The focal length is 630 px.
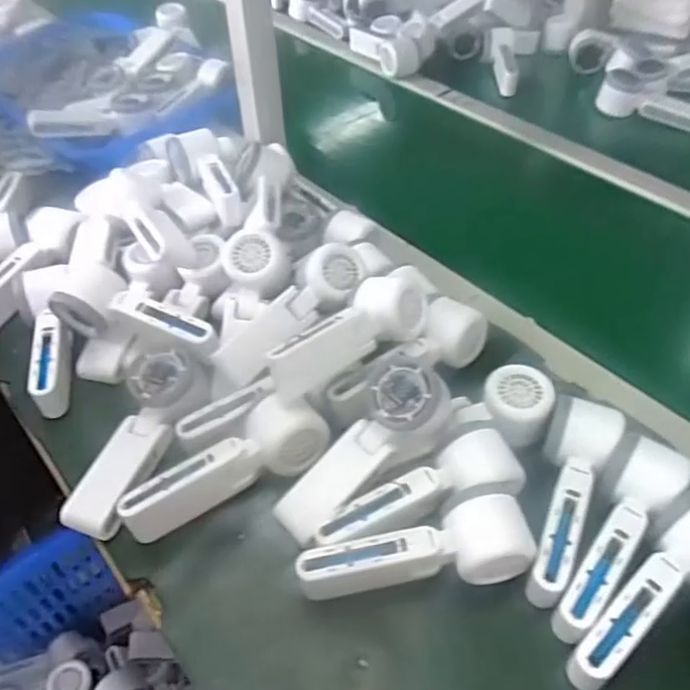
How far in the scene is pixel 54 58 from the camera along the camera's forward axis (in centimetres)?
103.7

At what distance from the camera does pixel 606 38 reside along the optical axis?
1019mm

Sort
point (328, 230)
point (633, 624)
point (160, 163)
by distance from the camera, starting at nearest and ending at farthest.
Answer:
point (633, 624), point (328, 230), point (160, 163)

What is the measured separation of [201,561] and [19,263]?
381mm

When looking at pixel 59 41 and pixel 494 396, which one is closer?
pixel 494 396

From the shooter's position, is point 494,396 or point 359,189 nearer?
point 494,396

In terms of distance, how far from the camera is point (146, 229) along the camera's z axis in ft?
2.020

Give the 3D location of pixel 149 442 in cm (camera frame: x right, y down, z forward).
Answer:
(-16.3, 8.2, 52.8)

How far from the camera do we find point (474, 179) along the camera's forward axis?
1.035 metres

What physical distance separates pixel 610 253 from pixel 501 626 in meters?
0.639

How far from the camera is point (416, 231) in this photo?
1149 mm

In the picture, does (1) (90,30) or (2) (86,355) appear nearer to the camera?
(2) (86,355)

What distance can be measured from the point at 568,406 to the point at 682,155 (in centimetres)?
75.7

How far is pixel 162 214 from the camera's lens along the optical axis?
2.149ft

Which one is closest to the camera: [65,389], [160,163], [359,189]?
[65,389]

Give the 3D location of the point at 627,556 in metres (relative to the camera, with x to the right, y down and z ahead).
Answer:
(0.193, 0.145, 0.431)

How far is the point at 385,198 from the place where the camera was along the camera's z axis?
1.159 metres

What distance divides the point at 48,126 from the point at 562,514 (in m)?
0.789

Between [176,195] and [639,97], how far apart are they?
2.265 feet

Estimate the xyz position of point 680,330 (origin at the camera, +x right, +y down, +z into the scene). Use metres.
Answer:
(0.465, -0.020, 0.868)

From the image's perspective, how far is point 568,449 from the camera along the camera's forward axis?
493mm

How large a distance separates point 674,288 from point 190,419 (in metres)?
0.678

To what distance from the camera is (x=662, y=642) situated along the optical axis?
0.425 metres
